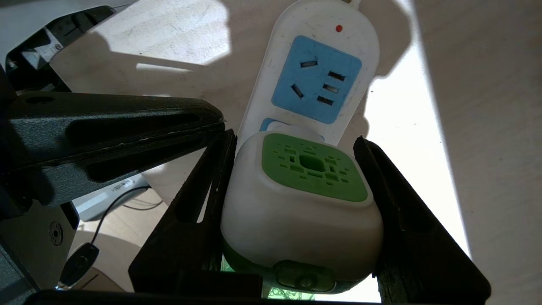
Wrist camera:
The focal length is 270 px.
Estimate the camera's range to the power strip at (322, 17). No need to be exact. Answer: 14 cm
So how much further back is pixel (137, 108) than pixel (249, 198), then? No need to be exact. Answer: 4 cm
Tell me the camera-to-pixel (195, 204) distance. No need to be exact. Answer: 8 cm
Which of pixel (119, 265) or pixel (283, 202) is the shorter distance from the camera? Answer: pixel (283, 202)
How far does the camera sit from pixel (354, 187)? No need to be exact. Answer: 8 cm
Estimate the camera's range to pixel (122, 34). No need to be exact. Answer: 15 cm
